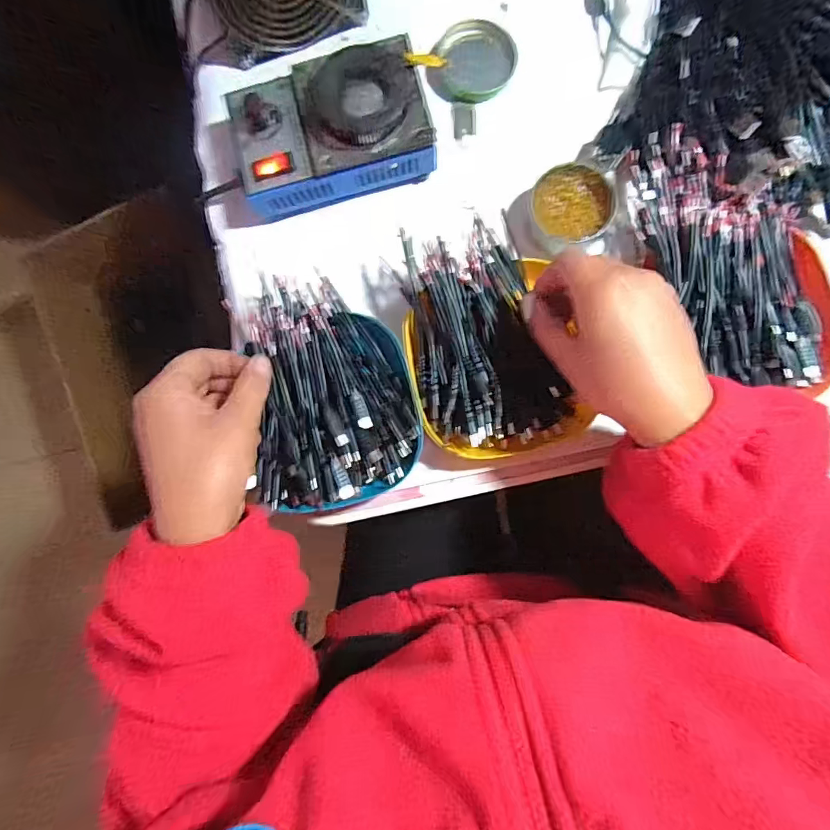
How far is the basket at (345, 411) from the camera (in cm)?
35.5
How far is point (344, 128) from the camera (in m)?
0.338
